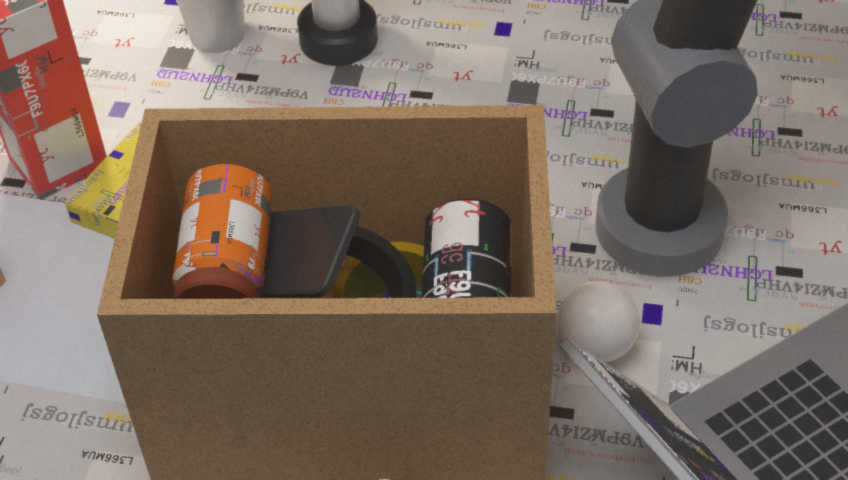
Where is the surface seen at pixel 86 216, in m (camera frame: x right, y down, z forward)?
(-0.305, -0.021, 1.235)

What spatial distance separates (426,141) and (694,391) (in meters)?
0.297

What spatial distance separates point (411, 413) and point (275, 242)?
0.162 meters

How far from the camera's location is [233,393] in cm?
95.6

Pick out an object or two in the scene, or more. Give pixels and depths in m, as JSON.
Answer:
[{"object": "ball", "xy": [600, 319], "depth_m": 1.083}]

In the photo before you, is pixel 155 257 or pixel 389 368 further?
pixel 155 257

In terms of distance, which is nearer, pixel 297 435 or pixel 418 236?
pixel 297 435

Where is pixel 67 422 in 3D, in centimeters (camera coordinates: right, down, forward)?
(-28.9, 14.8, 110.5)

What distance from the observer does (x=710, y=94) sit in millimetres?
1046

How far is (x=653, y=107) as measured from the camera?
41.05 inches

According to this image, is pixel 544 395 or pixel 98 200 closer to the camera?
pixel 544 395

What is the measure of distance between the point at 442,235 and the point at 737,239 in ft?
1.120

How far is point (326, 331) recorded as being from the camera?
0.902 metres

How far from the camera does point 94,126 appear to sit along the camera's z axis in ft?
4.135

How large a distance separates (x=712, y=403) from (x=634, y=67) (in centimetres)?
27.3

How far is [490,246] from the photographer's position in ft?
3.267

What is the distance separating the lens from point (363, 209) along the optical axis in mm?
1086

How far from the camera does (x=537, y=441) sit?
0.992 meters
